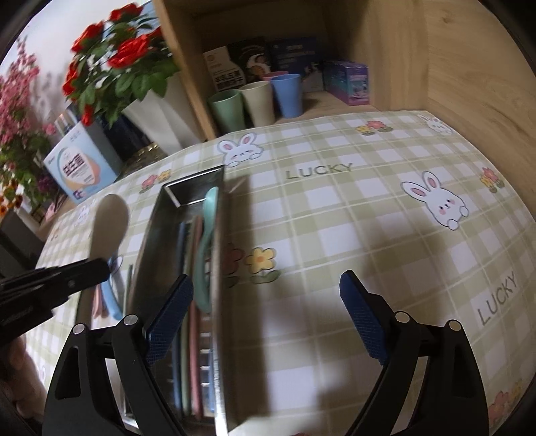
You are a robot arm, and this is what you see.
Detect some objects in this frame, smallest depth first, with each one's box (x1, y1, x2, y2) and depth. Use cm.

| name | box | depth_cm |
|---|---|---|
| pink chopstick | [189, 215, 203, 421] | 12.9 |
| blue spoon | [101, 255, 123, 321] | 17.9 |
| teal spoon | [193, 187, 218, 314] | 18.2 |
| blue chopstick | [172, 222, 187, 414] | 24.3 |
| metal tray | [127, 166, 228, 436] | 27.9 |
| white flower vase | [123, 73, 202, 155] | 36.6 |
| green cup | [208, 90, 246, 134] | 37.4 |
| blue cup | [270, 74, 303, 118] | 39.1 |
| beige cup | [239, 81, 275, 127] | 39.2 |
| purple box | [323, 60, 369, 106] | 40.1 |

